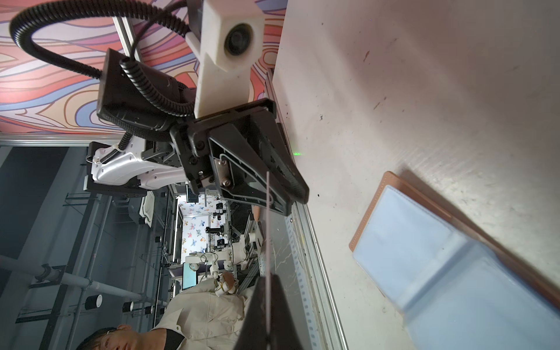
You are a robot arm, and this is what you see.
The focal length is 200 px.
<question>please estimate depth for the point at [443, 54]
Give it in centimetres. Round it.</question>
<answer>14 centimetres</answer>
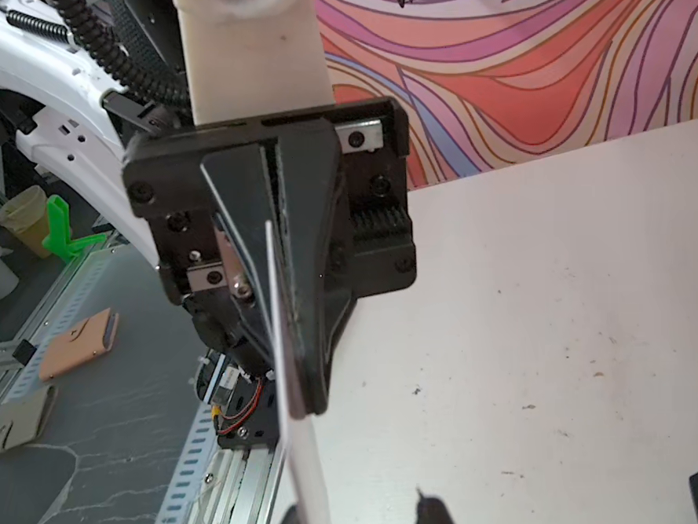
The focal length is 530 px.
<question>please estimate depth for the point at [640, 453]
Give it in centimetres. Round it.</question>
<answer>40 centimetres</answer>
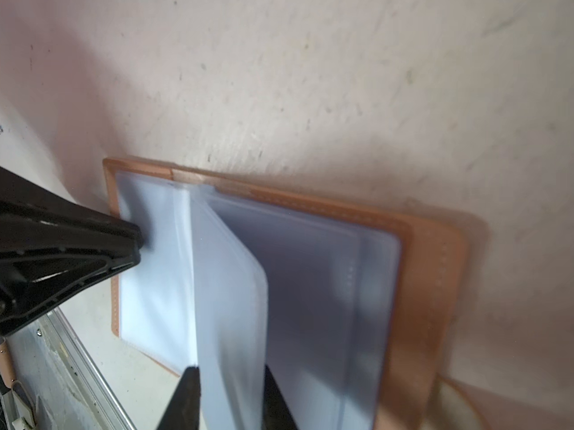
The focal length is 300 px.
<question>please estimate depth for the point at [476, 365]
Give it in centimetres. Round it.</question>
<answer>9 centimetres</answer>
